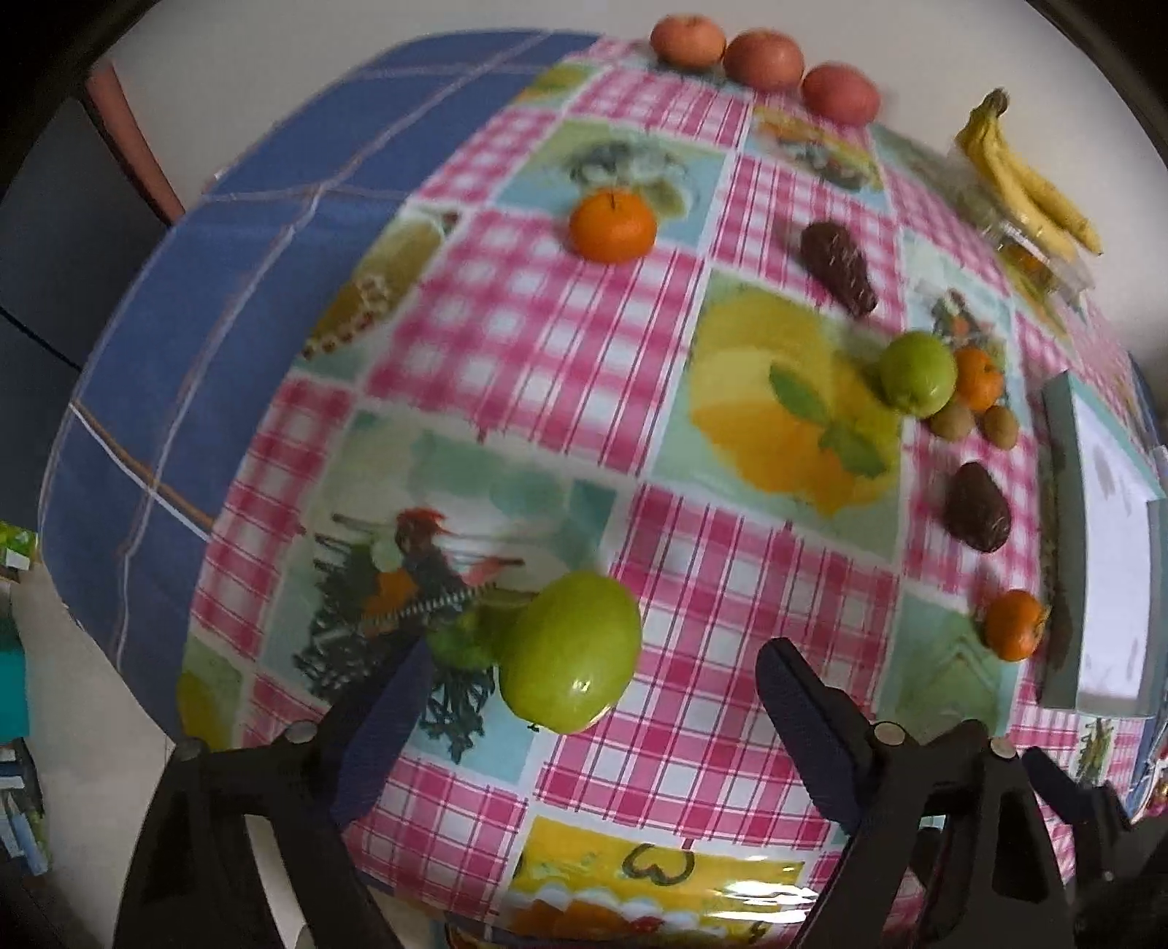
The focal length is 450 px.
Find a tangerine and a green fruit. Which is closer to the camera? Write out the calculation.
Tangerine: at (614, 225), depth ≈ 16.2 cm
Green fruit: at (569, 654), depth ≈ 11.6 cm
Comparison: 11.6 < 16.2
Closer: green fruit
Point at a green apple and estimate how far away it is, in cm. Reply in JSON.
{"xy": [918, 367], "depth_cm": 15.1}
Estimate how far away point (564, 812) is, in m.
0.14
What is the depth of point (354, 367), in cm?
17.1
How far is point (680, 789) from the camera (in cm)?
13.8
